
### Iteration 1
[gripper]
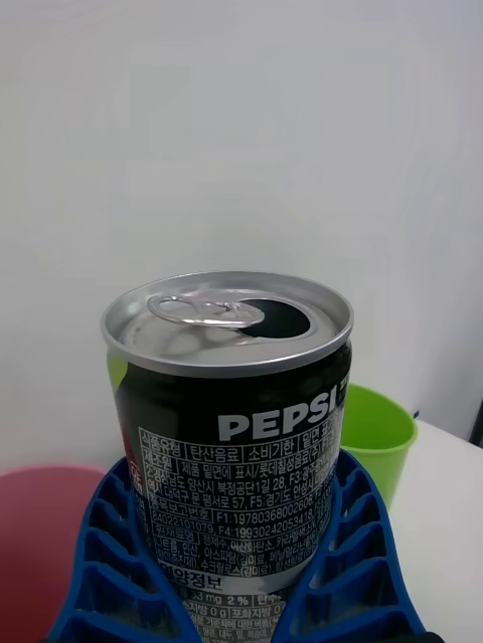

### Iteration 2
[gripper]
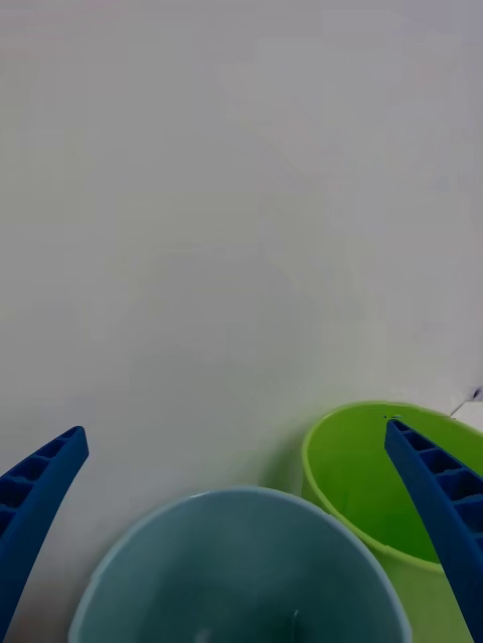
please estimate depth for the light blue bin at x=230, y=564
Roughly 0.280 metres
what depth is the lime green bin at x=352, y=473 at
Roughly 0.373 metres
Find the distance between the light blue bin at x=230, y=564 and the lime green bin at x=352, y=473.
Roughly 0.150 metres
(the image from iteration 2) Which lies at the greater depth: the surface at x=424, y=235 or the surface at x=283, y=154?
The surface at x=424, y=235
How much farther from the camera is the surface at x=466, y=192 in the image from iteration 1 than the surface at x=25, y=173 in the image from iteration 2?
0.576 metres
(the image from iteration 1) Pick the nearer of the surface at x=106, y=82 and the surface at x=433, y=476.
The surface at x=106, y=82
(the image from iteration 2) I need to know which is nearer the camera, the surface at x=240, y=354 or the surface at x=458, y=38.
The surface at x=240, y=354
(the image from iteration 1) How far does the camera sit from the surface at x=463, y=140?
Roughly 0.656 metres
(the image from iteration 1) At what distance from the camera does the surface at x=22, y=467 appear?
Roughly 0.300 metres
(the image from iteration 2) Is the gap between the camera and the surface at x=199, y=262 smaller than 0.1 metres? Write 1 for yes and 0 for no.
0
